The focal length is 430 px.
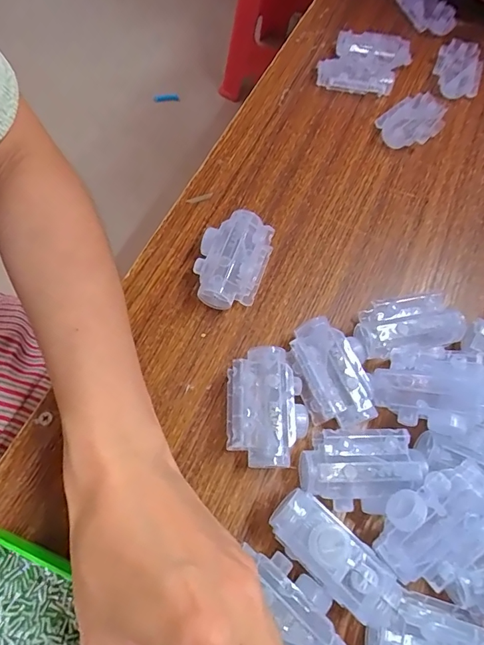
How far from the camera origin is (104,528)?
0.17m

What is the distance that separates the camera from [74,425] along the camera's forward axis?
0.20 meters

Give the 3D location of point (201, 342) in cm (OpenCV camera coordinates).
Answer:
(-2.7, 1.4, 28.8)

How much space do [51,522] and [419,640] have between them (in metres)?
0.20

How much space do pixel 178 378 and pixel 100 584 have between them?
130 millimetres

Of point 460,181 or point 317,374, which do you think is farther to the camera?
point 460,181

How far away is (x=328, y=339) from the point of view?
0.27 meters

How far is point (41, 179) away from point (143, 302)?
0.335 ft

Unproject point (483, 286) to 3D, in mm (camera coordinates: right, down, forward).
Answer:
(180, -27, 320)

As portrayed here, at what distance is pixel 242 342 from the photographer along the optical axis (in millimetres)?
289

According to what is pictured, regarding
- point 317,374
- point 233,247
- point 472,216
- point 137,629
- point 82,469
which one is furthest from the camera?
point 472,216

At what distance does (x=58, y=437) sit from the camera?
0.26m

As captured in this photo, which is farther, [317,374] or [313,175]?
[313,175]

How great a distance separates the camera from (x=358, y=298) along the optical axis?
308 mm

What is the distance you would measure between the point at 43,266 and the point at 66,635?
187 mm

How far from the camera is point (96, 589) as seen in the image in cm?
16.7

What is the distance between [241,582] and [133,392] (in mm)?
103

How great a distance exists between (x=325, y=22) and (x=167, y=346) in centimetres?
37.4

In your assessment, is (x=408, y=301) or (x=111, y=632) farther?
(x=408, y=301)

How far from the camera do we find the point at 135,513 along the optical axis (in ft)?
0.57

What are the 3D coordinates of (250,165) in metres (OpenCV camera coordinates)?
(0.007, -0.127, 0.347)

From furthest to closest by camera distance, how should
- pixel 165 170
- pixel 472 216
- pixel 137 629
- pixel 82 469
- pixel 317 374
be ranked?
pixel 165 170, pixel 472 216, pixel 317 374, pixel 82 469, pixel 137 629

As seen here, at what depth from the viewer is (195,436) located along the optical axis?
0.27m
